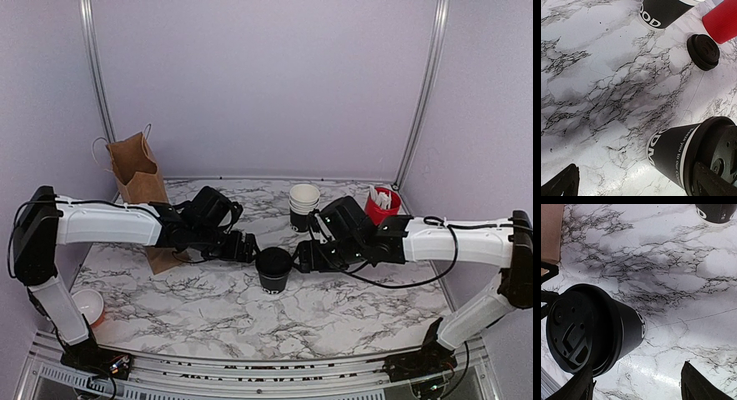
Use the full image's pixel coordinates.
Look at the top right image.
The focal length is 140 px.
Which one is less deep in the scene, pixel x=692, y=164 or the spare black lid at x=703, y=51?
Going with pixel x=692, y=164.
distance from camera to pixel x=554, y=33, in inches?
About 6.6 in from the camera.
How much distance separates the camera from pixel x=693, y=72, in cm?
That's 26.8 cm.
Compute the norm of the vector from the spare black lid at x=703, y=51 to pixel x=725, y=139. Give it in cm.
It comes to 22.1 cm.
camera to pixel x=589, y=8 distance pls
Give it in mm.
That's 200 mm.
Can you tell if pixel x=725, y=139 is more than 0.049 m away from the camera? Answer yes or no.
Yes.
